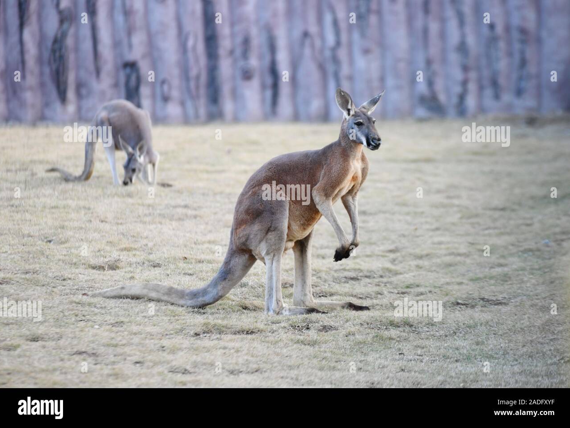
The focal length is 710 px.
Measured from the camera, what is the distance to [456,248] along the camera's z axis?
7.36 meters

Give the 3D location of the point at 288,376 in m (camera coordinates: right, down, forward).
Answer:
(0.02, 0.92, 4.00)

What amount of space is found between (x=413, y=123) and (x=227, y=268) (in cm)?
768

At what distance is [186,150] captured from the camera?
1014cm

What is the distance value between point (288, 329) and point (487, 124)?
816cm

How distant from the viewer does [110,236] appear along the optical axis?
21.4 feet

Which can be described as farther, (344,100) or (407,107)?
(407,107)

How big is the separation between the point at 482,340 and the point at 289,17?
8.32m

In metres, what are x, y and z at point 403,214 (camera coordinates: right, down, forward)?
(1.44, 0.00, 8.54)

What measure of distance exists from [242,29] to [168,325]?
787 cm

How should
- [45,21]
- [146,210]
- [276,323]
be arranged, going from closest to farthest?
1. [276,323]
2. [146,210]
3. [45,21]

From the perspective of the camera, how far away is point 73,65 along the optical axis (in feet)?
34.6

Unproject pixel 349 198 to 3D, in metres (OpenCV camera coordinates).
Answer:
(0.47, -0.11, 5.18)

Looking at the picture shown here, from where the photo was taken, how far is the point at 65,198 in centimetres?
743

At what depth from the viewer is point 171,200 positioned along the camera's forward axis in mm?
7967

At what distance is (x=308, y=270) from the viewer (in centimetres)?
527

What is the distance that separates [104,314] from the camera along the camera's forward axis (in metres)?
4.75

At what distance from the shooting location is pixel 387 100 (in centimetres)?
1218

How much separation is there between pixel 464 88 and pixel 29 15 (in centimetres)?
710

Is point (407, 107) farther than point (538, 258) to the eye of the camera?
Yes

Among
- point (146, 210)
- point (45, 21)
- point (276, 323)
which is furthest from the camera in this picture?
point (45, 21)

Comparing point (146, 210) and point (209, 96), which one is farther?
point (209, 96)

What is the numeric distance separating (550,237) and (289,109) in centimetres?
538
